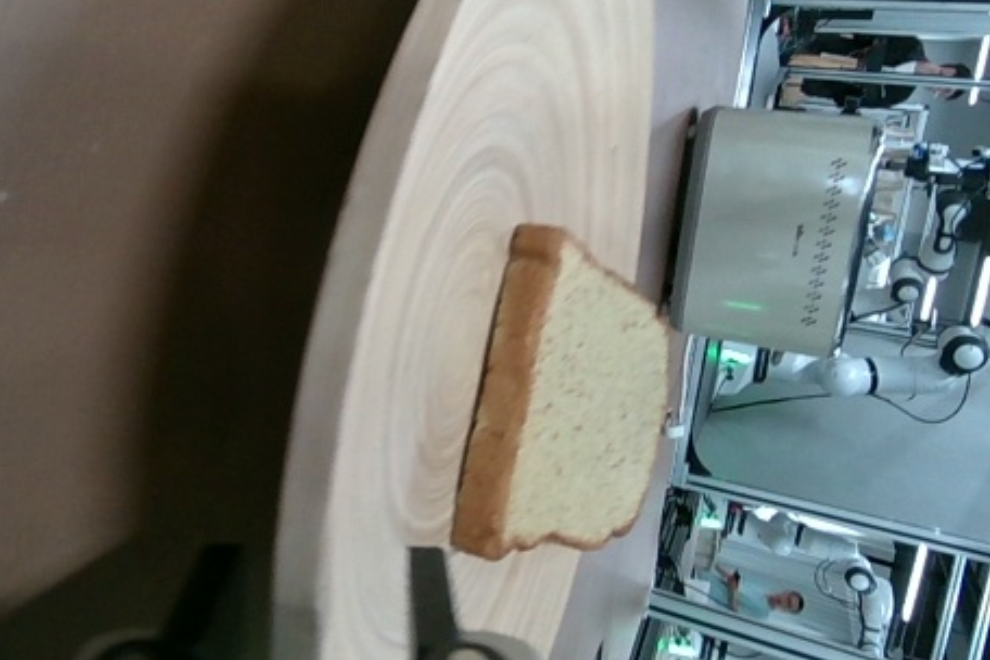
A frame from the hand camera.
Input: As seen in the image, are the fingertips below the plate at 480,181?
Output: Yes.
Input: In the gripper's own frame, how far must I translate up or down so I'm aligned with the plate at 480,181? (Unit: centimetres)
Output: It's 8.3 centimetres up in the gripper's frame.
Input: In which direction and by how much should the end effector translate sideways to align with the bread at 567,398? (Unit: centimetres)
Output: 7.9 centimetres to the right, roughly.
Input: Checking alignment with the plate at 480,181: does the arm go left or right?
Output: Right for the plate at 480,181.
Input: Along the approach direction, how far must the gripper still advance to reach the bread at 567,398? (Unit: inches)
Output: 5.6 inches ahead.
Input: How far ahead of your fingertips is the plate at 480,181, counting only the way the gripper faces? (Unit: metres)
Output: 0.090 metres in the pointing direction.
